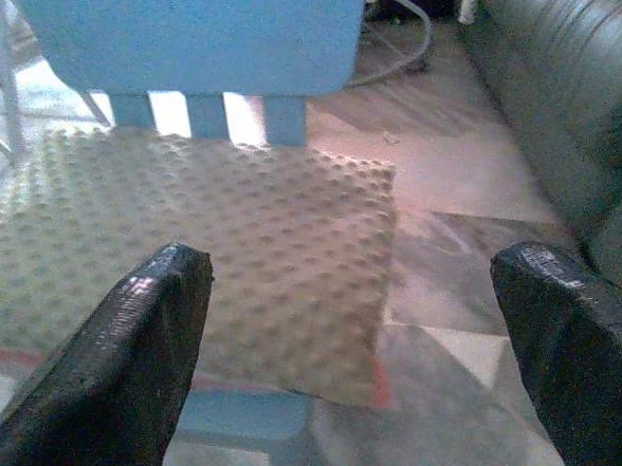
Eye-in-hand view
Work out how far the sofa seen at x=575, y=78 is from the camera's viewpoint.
71.5 cm
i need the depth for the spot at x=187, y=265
8.8 cm
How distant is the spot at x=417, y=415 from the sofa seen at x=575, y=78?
62.2 cm
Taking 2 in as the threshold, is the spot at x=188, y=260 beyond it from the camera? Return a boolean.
true
